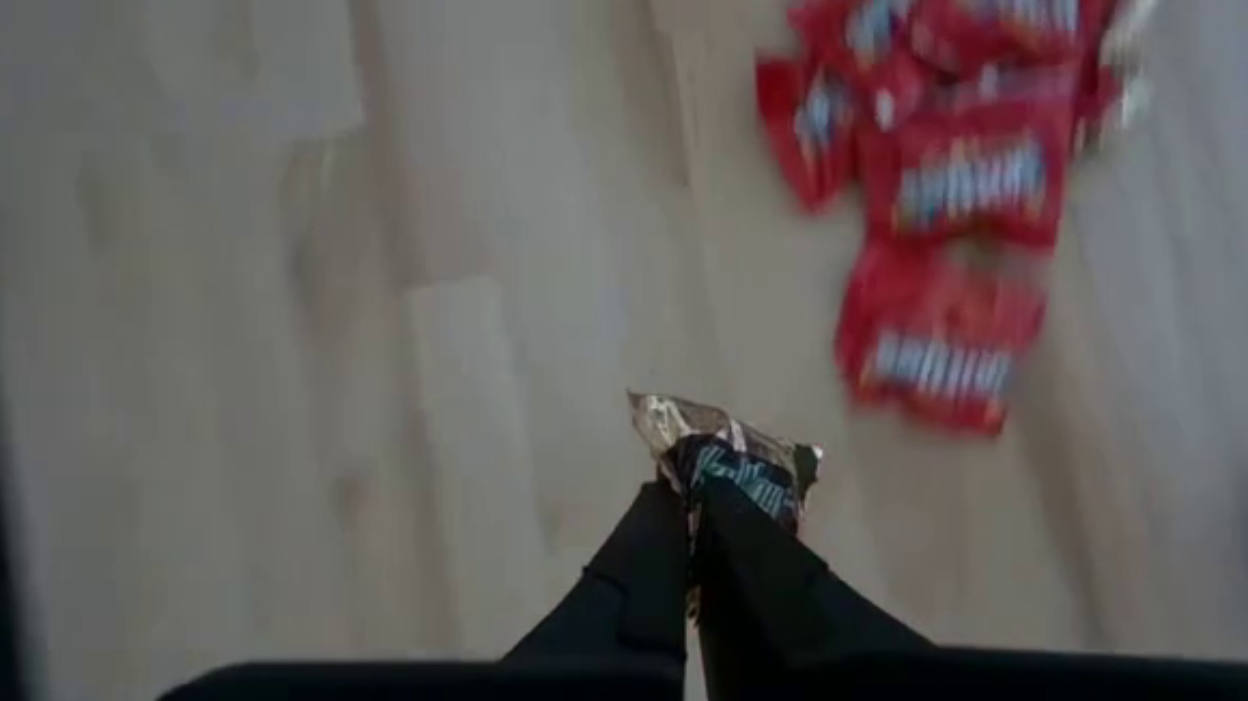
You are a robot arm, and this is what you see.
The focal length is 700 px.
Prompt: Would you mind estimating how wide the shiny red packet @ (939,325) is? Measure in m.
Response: ~0.071 meters.

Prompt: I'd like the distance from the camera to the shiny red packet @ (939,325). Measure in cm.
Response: ~28.8 centimeters.

